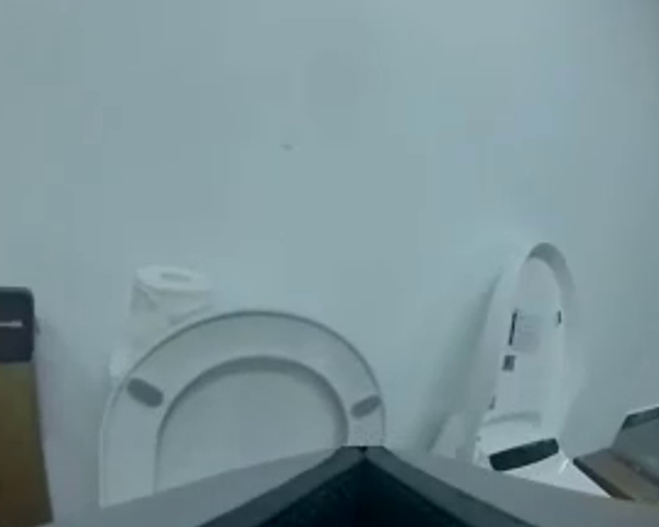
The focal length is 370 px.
Q1. So how far away from us is point (x=140, y=118) in this picture?
(A) 232.1 centimetres
(B) 57.0 centimetres
(C) 115.0 centimetres
A1. (B) 57.0 centimetres

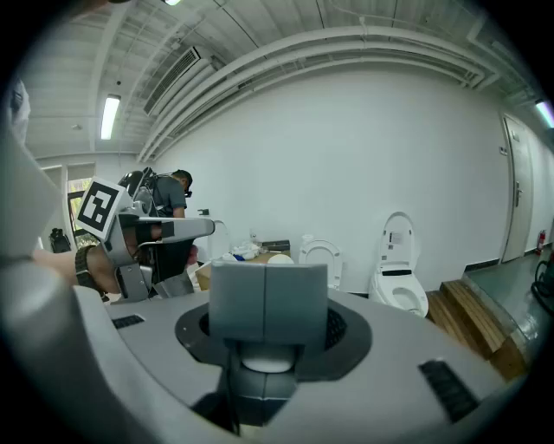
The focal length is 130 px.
Q2. So how far away from us is point (x=321, y=236) in this picture?
(A) 1087.0 centimetres
(B) 533.6 centimetres
(C) 128.6 centimetres
(D) 261.9 centimetres
A2. (C) 128.6 centimetres

